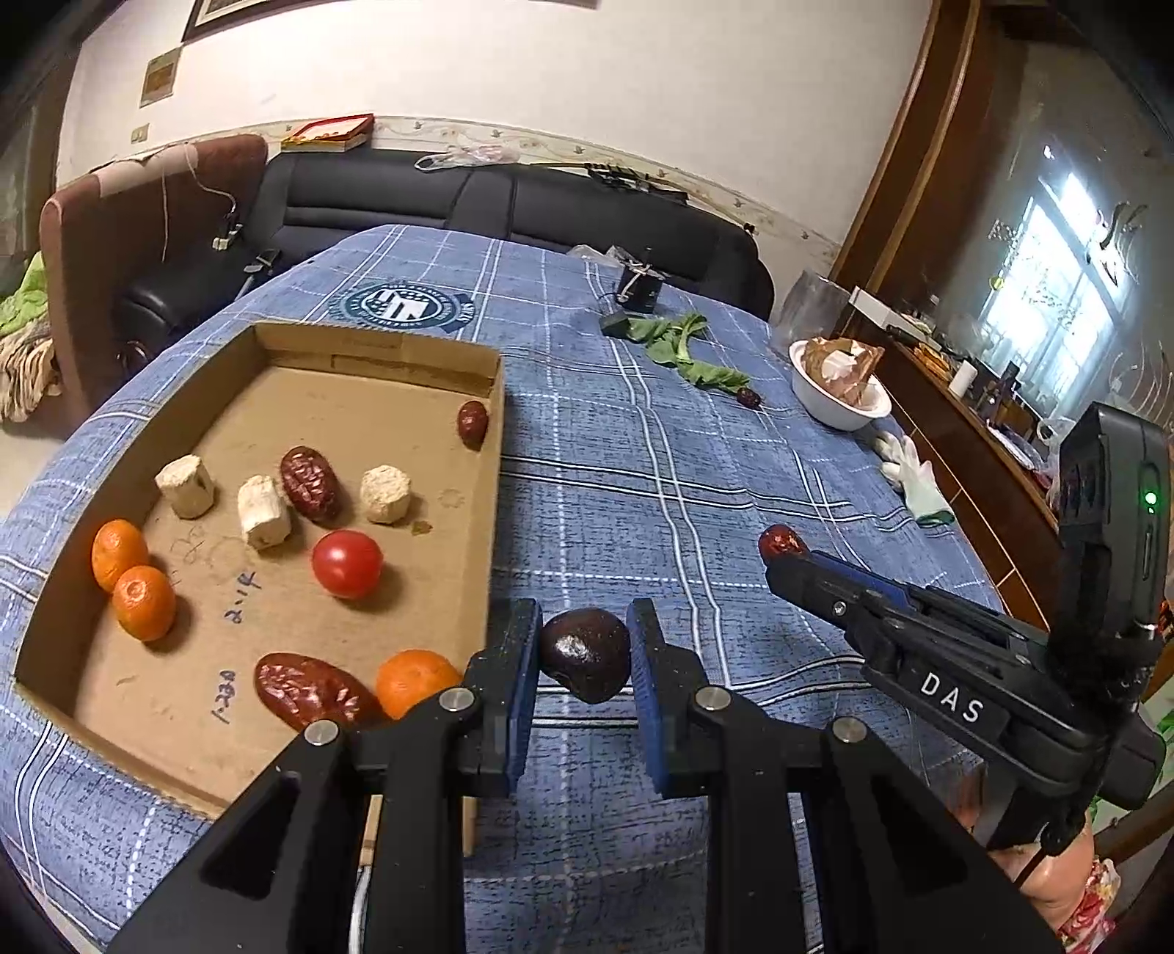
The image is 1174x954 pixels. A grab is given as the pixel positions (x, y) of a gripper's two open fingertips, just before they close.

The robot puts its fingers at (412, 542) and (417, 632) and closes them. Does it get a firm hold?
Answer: No

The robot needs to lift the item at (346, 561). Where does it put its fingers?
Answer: [[294, 587], [405, 567]]

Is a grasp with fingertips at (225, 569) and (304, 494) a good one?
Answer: No

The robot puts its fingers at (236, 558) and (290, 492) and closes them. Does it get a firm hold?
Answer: No

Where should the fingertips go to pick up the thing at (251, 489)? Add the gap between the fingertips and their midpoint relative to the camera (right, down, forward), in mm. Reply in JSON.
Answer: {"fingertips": [[219, 517], [317, 542]], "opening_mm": 60, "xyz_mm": [-156, 17, 180]}

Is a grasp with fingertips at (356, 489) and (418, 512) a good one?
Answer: Yes

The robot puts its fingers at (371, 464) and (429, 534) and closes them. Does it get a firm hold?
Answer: Yes

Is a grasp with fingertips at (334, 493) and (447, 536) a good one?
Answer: No

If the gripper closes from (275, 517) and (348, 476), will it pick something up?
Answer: No

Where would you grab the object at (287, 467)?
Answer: [[261, 481], [363, 517]]

